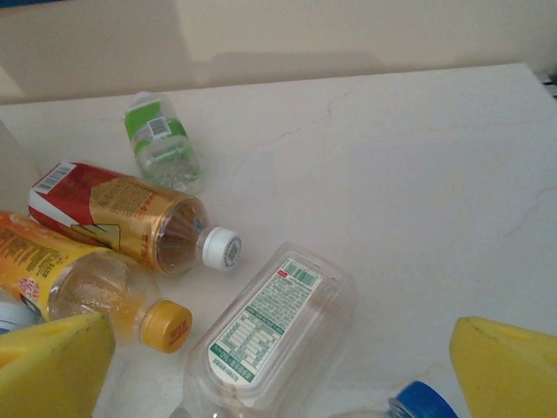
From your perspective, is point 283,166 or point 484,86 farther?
point 484,86

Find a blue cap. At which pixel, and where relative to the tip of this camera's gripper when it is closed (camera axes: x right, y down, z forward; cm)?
[422,402], offset (7.0, 6.1, 7.1)

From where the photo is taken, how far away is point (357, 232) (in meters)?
0.287

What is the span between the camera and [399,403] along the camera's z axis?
168 millimetres

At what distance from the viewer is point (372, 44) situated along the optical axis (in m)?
0.427

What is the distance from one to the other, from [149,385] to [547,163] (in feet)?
1.240

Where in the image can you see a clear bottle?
(270,335)

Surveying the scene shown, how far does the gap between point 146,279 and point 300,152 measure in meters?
0.203

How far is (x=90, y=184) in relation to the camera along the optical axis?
0.274 m

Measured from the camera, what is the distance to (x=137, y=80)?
1.614 ft

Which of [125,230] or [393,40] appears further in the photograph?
[393,40]

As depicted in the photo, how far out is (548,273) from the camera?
0.242 metres

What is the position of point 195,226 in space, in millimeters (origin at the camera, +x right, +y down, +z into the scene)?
(-63, 14, 266)

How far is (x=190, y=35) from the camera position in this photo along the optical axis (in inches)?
17.20

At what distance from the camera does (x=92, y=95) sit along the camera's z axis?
517 mm

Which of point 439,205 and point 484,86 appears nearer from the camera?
point 439,205

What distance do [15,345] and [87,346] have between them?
0.60 inches

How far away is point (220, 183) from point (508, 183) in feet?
0.877

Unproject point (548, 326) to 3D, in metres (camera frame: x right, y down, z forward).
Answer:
(0.176, 0.076, 0.219)
